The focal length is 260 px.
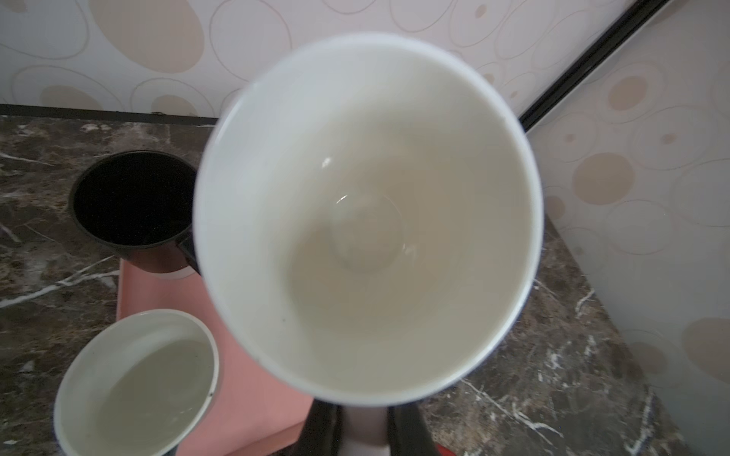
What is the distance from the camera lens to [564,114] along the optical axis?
602mm

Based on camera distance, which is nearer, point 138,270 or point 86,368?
point 86,368

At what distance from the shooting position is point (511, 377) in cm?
36.8

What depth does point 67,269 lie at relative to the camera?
9.87 inches

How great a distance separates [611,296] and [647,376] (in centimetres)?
15.0

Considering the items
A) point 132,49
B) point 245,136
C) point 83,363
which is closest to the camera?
point 245,136

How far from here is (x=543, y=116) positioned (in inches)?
25.08

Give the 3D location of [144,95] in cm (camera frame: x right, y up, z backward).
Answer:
(-30.5, 17.3, -35.8)

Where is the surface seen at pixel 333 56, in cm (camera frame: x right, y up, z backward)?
(-0.7, 3.8, -6.0)

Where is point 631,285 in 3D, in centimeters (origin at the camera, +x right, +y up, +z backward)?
(56.0, -11.2, -52.8)

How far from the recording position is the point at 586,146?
571 millimetres

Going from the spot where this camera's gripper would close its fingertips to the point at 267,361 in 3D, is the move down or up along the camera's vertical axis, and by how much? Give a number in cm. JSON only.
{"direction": "up", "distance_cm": 2.3}

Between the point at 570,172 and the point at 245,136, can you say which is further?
the point at 570,172

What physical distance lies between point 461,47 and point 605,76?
1.118 feet

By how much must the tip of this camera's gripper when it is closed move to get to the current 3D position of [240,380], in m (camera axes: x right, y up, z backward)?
(-0.122, -0.093, -0.161)

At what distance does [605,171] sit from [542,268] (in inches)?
10.21

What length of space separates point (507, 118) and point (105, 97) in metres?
0.495

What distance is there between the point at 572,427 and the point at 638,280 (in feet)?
1.135

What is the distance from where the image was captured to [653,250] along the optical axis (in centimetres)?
49.6

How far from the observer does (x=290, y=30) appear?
1.147 feet

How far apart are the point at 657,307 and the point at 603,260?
0.365 feet

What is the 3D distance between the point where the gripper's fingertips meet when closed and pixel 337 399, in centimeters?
4.6

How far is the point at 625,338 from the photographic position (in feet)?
1.786

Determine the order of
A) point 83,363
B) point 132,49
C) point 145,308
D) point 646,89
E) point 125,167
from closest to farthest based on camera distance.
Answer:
1. point 83,363
2. point 125,167
3. point 145,308
4. point 132,49
5. point 646,89

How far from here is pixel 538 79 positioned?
57.1 centimetres

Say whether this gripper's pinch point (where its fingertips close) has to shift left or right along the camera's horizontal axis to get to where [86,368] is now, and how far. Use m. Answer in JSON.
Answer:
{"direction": "left", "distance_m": 0.168}
